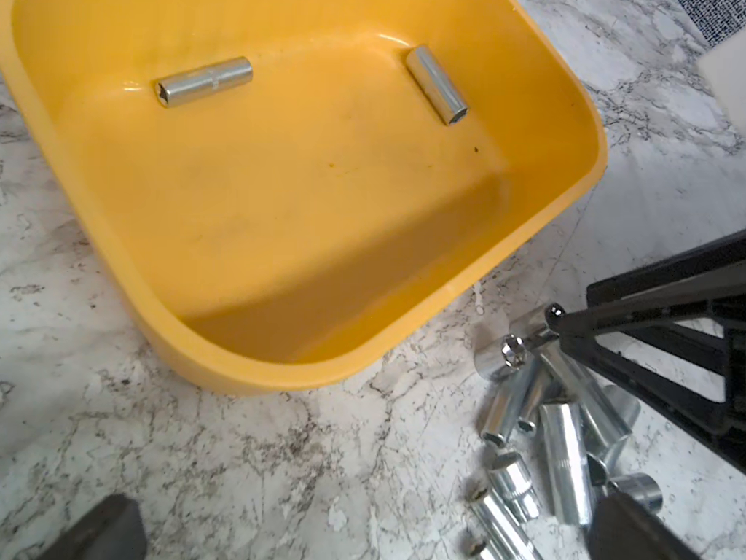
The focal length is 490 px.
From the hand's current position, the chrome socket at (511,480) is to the right.
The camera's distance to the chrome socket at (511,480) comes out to 7.8 inches.
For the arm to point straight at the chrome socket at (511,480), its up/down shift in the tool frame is 3.2 inches down.
